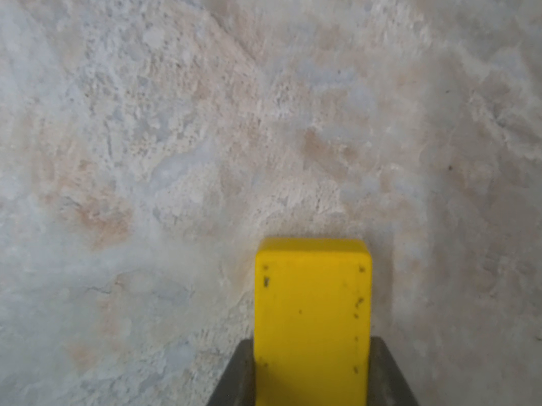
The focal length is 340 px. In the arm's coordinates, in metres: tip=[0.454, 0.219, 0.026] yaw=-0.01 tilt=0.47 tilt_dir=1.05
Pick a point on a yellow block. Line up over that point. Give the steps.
Yellow block: pixel (314, 276)
Spot straight below the gripper: (310, 353)
Gap right in the picture ≈ -0.003 m
Gap up in the picture ≈ 0.026 m
Picture right, in the arm's axes = (cos(yaw), sin(yaw)) = (cos(-0.01), sin(-0.01)) = (1.000, -0.010)
Picture up, in the arm's axes = (-sin(yaw), cos(yaw)) = (0.010, 1.000)
Move = gap right × picture right + gap up × picture up = -0.003 × (1.000, -0.010) + 0.026 × (0.010, 1.000) = (-0.003, 0.026) m
Target = tip + move = (0.454, 0.219) + (-0.003, 0.026) = (0.451, 0.245) m
Length of the move = √((-0.003)² + 0.026²) = 0.026 m
Lined up already (within 0.02 m)? 0.026 ≥ 0.02, so no
